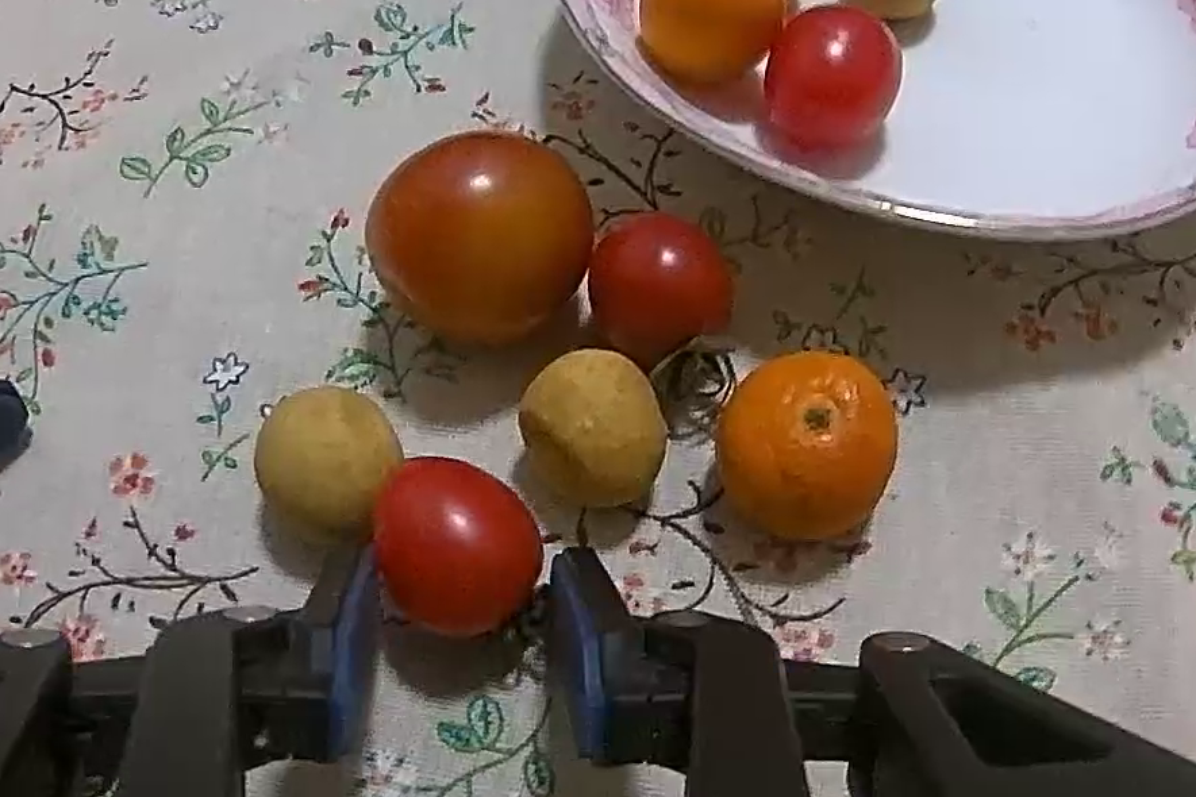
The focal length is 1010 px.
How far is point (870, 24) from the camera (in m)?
0.195
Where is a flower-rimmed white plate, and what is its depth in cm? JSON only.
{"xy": [1098, 70], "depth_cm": 20.9}
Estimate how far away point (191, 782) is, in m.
0.067
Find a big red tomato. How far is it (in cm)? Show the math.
Pixel: (460, 546)
Edge pixels: (374, 509), (533, 588)
Span in the image = √((533 − 374)² + (588 − 509)²) = 178 px
Actual span ≈ 2.6 cm
Distance from the camera = focal length × actual span / span in the image = 1010 × 2.6 / 178 = 14.8 cm
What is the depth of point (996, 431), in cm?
17.4
